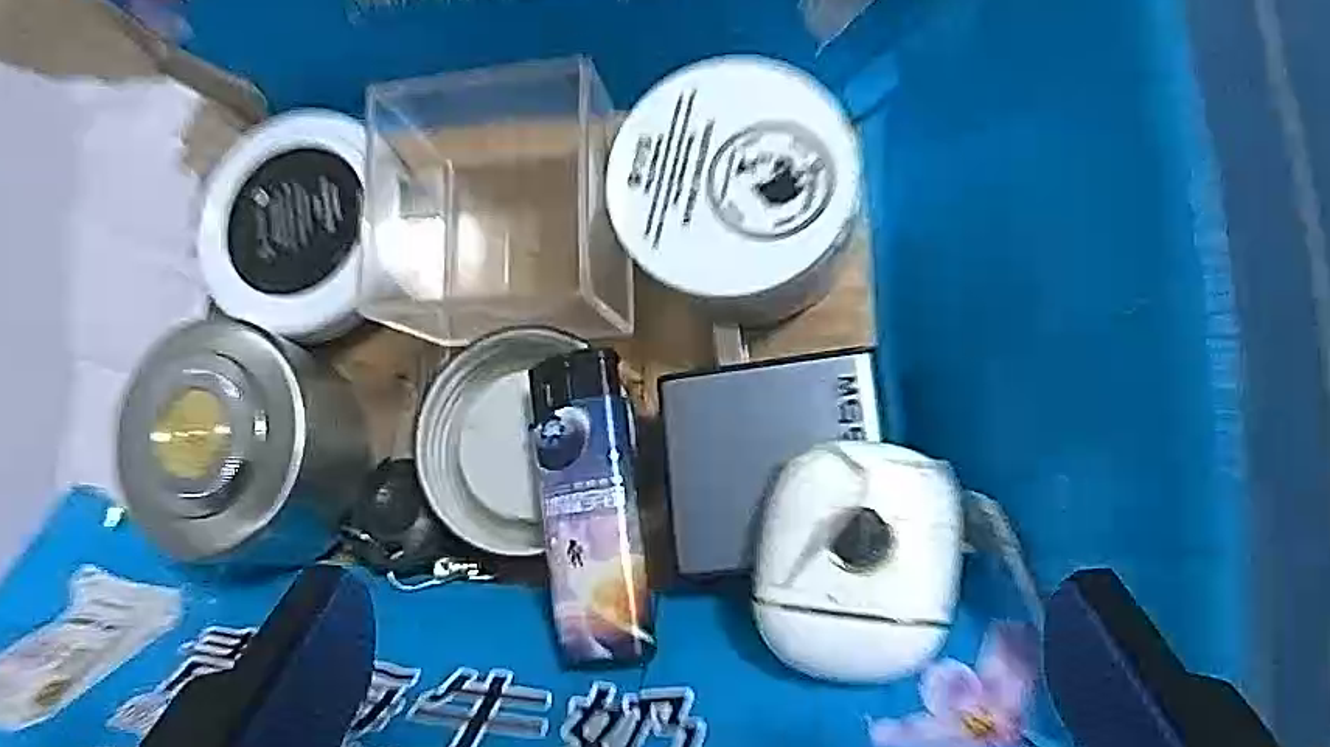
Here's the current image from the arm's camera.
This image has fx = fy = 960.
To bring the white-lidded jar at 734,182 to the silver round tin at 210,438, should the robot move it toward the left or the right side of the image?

Left

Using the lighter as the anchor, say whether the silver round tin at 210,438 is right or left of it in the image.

Left

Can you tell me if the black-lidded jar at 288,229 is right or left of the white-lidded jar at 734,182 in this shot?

Left

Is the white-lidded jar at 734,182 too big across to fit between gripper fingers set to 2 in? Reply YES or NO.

YES

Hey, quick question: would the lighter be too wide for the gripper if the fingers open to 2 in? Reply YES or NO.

NO

